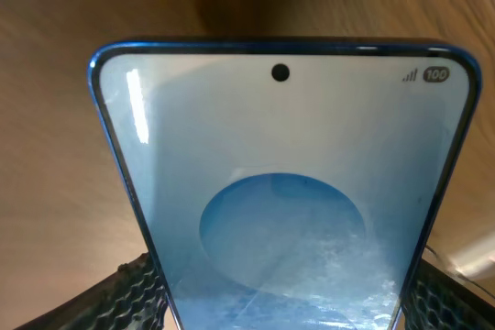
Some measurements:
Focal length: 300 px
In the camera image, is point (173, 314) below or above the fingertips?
Below
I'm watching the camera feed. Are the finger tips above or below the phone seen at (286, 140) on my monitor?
Below
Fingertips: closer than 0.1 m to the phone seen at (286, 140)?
Yep
